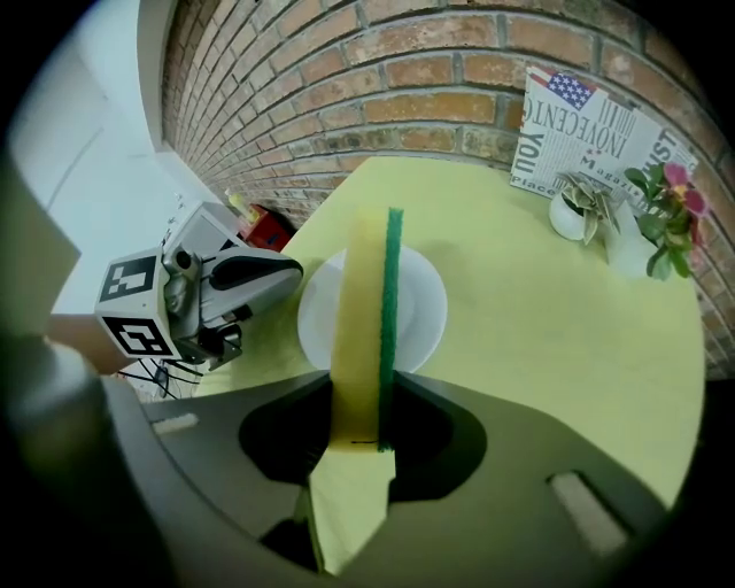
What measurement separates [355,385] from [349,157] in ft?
1.555

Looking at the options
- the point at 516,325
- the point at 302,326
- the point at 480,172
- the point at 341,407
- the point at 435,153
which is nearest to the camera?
the point at 341,407

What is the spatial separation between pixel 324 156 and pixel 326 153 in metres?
0.018

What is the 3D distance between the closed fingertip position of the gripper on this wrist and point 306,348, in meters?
0.082

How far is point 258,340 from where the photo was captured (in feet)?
0.661

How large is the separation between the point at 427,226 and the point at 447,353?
0.488 ft

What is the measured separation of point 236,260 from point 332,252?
0.391 ft

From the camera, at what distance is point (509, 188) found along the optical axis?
0.195 metres

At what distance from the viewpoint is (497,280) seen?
15.1cm

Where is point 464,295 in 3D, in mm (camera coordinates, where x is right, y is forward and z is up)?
(93, 156, -7)

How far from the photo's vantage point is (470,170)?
0.234 metres

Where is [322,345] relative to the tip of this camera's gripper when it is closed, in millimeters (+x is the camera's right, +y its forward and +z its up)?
(-39, 59, -3)

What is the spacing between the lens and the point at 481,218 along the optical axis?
18.7cm

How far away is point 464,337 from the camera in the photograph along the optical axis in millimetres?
140

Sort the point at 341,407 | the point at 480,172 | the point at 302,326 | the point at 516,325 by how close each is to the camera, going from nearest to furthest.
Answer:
the point at 341,407 < the point at 516,325 < the point at 302,326 < the point at 480,172

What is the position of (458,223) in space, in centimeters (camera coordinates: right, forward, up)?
(11.2, 19.4, 8.0)

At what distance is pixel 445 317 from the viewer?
142 millimetres

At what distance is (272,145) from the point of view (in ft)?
1.427

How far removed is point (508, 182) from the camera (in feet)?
0.661

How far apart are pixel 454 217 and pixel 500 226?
0.058 meters

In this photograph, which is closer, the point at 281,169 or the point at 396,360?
the point at 396,360

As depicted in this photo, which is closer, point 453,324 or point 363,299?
point 363,299

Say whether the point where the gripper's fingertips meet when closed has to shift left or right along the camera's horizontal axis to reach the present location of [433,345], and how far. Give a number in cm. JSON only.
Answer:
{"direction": "right", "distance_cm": 6.1}

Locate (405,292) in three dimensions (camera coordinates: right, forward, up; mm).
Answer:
(37, 170, -4)

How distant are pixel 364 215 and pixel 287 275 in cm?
9.5

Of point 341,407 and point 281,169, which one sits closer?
point 341,407

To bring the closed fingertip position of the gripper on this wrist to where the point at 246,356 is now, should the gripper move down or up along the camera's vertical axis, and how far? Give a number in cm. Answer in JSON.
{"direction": "down", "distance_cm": 3.8}
